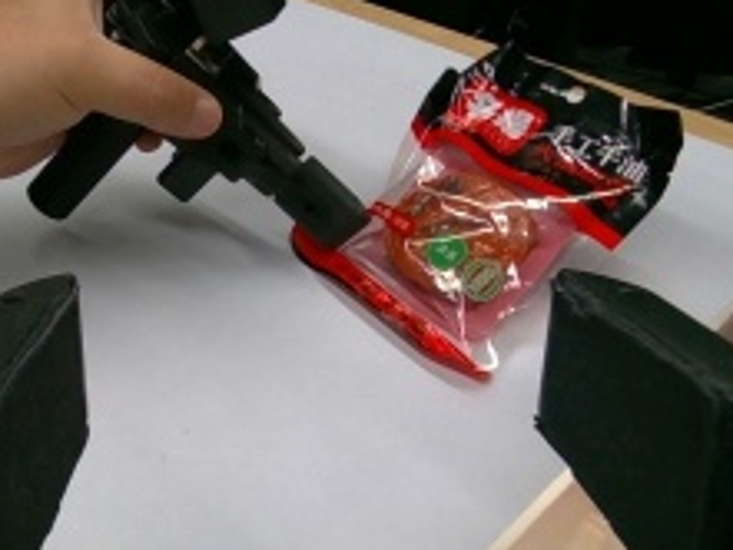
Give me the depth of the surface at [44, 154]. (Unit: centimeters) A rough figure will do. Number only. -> 29
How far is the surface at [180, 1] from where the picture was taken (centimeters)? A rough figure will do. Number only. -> 27
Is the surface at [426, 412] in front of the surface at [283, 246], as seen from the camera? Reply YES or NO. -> YES
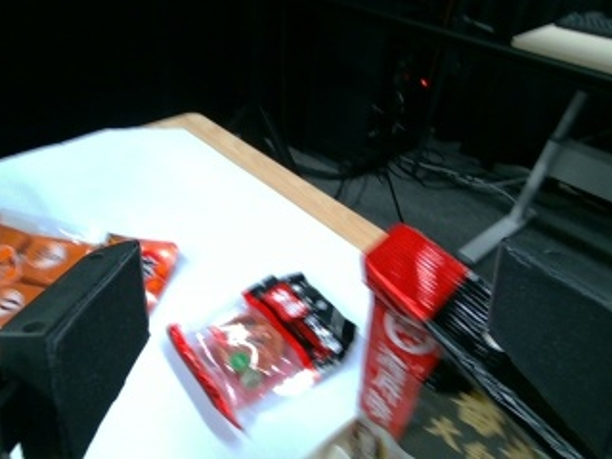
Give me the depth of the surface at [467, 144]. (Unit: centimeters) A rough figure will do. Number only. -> 215
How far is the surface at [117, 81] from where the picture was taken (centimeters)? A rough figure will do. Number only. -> 135
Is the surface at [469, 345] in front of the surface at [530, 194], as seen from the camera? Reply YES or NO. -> YES
